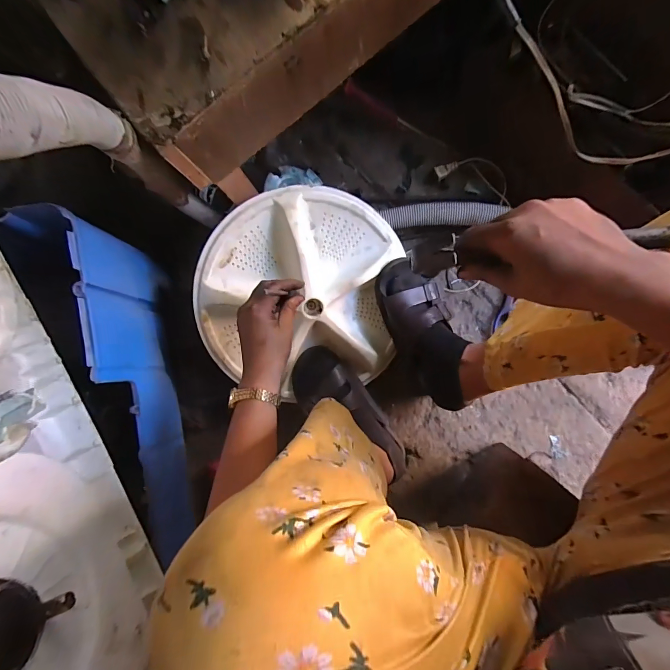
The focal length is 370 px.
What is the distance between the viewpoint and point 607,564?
0.311 m

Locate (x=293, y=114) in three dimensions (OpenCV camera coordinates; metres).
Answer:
(-0.050, -0.270, 0.450)

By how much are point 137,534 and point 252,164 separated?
616 mm

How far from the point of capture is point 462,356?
520mm

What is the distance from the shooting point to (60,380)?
45.7 cm

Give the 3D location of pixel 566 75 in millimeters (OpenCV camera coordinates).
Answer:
(342, -385, 544)

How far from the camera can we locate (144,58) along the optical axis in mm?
369

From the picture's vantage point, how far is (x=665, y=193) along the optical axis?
1.807 ft

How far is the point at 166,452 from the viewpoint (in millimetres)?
573

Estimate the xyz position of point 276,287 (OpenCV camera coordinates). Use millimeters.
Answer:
(-70, -56, 439)

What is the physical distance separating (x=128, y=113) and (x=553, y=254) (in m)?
0.410

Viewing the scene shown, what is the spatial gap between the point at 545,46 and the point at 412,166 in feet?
0.796

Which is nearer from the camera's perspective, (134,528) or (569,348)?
(569,348)

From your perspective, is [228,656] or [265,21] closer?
[228,656]

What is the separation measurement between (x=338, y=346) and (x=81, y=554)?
1.386ft

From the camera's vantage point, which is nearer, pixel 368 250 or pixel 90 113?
pixel 90 113

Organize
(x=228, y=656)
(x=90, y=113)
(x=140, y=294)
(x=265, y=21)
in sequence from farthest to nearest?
(x=140, y=294), (x=265, y=21), (x=90, y=113), (x=228, y=656)

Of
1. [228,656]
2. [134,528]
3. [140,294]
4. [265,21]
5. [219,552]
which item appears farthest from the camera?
[140,294]

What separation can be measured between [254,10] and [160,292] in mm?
457

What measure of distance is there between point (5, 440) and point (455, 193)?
0.672 meters

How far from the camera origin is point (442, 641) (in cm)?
19.9

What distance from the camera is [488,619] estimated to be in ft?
0.812

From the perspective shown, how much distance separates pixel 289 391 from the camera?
0.621m
